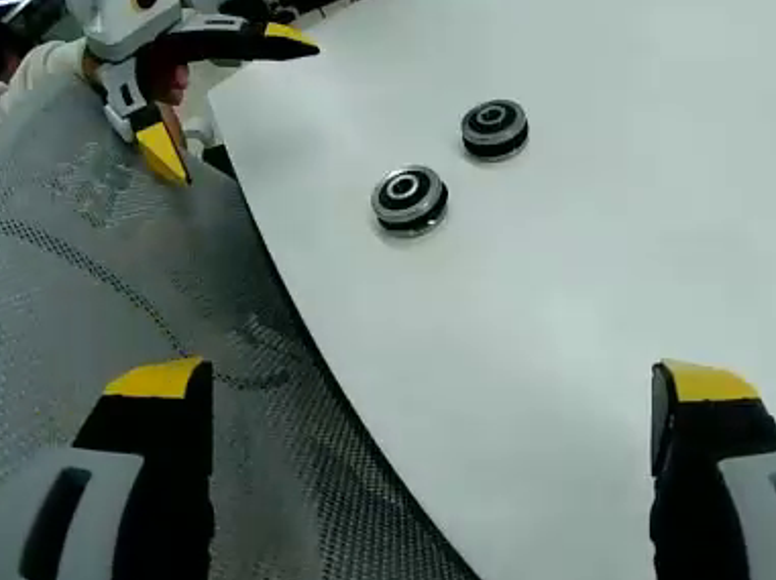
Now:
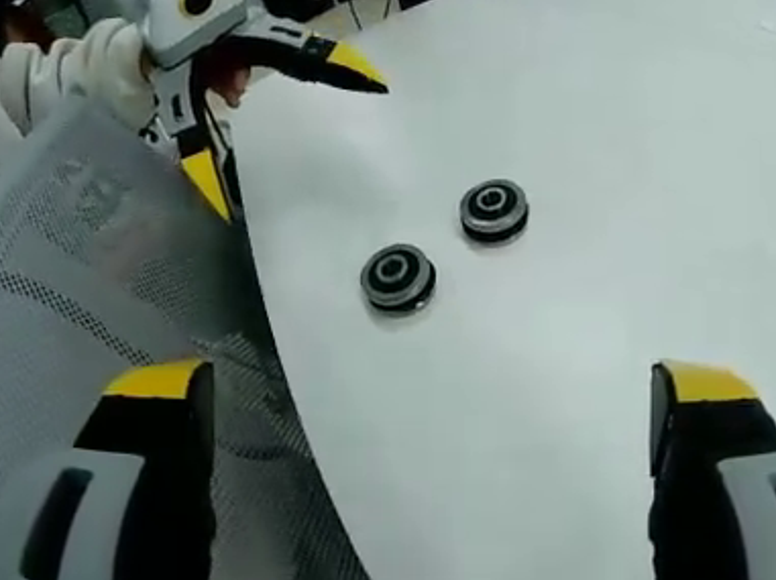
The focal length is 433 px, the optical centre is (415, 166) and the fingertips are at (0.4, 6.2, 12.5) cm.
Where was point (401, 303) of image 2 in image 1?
[414, 220]
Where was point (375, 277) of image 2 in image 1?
[386, 196]
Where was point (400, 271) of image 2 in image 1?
[411, 189]
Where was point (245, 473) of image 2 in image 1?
[260, 405]
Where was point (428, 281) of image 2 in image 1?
[440, 198]
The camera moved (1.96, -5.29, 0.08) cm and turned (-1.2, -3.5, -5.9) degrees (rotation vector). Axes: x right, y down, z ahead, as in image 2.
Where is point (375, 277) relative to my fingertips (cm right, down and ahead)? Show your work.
Match in image 1: (386, 196)
Lens distortion: small
With the camera's turn undone = (386, 196) rotated by (1.2, 3.5, 5.9) degrees = (410, 185)
Disparity in y = 185 − 277 = -92 px
Pixels from centre = 185 − 166 = 19 px
Depth = (focal length × move down − pixels from centre × move ahead) ÷ disparity = (433 × (-5.29) − 19 × 0.08) ÷ (-92) = (-2290.57 − 1.52) ÷ (-92) = -2292.09 ÷ (-92) = 24.9 cm
Right of the camera ≈ -2.3 cm
Down from the camera ≈ 6.6 cm
From the fingertips = (right, down, depth) − fingertips = (-2.3, 6.6, 24.9) − (0.4, 6.2, 12.5) = (-2.7, 0.4, 12.4) cm
Between the fingers? no
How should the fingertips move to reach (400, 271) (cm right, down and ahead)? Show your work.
Match in image 1: (411, 189)
Lens distortion: small
With the camera's turn undone = (411, 189) rotated by (1.2, 3.5, 5.9) degrees = (436, 181)
Disparity in y = 181 − 271 = -90 px
Pixels from centre = 181 − 166 = 15 px
Depth = (focal length × move down − pixels from centre × move ahead) ÷ disparity = (433 × (-5.29) − 15 × 0.08) ÷ (-90) = (-2290.57 − 1.2) ÷ (-90) = -2291.77 ÷ (-90) = 25.5 cm
Right of the camera = (x − centre x) × depth ÷ focal length = (400 − 415) × 25.5 ÷ 433 = -0.9 cm
Down from the camera = (y − centre y) × depth ÷ focal length = (271 − 166) × 25.5 ÷ 433 = 6.2 cm
From the fingertips = (right, down, depth) − fingertips = (-0.9, 6.2, 25.5) − (0.4, 6.2, 12.5) = (-1.3, 0.0, 13.0) cm
Between the fingers? no
